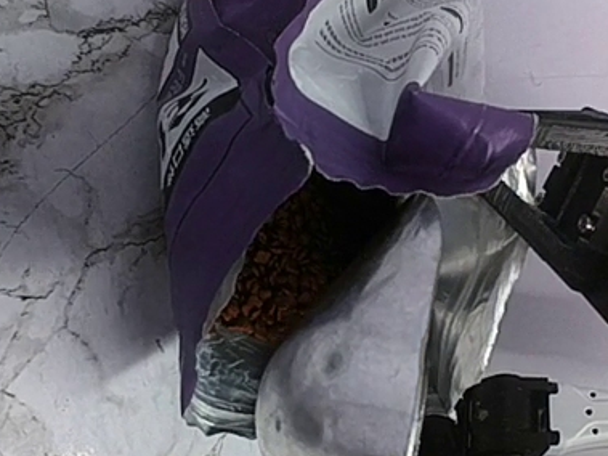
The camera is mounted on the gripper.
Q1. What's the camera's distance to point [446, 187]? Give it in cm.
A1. Somewhere near 16.9 cm.

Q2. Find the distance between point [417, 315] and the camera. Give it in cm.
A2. I'd say 11.0 cm.

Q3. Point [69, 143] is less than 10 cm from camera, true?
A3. no

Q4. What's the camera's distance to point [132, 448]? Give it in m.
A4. That's 0.232 m.

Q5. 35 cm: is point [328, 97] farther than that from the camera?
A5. no

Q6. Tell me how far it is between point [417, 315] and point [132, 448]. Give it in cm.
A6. About 18.2 cm apart.

